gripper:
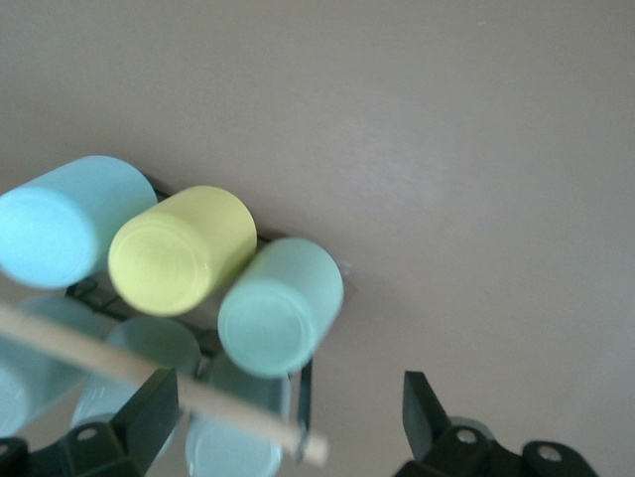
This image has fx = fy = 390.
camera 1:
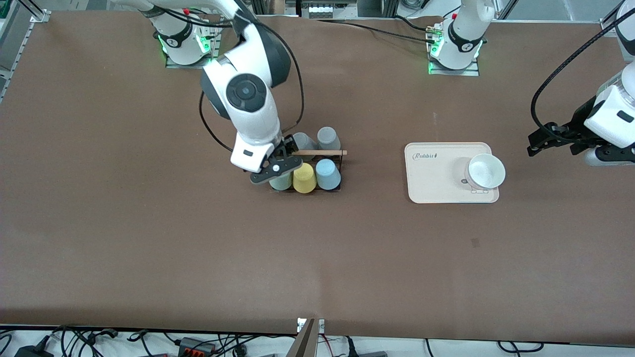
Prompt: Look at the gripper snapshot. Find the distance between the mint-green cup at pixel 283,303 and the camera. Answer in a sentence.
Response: That's 21.7 cm.

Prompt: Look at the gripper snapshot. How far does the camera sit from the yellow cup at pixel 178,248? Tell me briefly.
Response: Depth: 20.5 cm.

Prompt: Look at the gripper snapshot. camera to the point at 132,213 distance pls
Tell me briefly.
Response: 24.3 cm, roughly.

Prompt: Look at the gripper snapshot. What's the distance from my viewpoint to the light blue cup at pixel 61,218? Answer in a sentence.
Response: It's about 19.9 cm away.

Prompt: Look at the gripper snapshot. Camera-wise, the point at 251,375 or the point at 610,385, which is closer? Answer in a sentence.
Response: I'd say the point at 251,375.

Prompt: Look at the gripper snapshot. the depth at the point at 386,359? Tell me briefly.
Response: Somewhere near 38.7 cm.

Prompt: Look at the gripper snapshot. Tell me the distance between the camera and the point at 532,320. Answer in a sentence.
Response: The depth is 38.3 cm.

